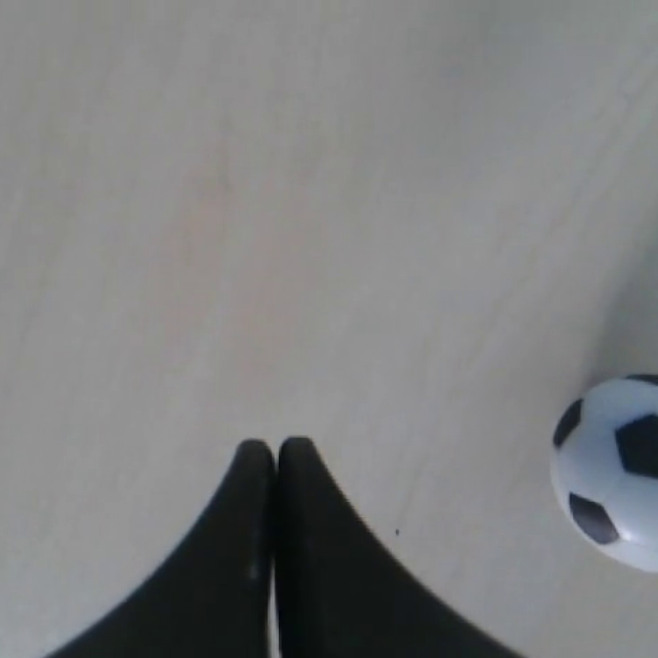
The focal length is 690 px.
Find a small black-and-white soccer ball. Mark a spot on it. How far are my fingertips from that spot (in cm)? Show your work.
Where the fingertips would meet: pixel (278, 488), depth ≈ 12.0 cm
Small black-and-white soccer ball: pixel (640, 459), depth ≈ 11.6 cm
Forward = object depth - fingertip depth = 11.6 - 12.0 = -0.4 cm
Right of the fingertips ≈ 6.0 cm
Down from the fingertips ≈ -0.6 cm
Distance = √(forward² + right² + down²) = √((-0.4)² + 6.0² + (-0.6)²) = 6.0 cm
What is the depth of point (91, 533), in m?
0.156
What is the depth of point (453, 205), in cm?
13.4
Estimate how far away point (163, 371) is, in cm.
14.5
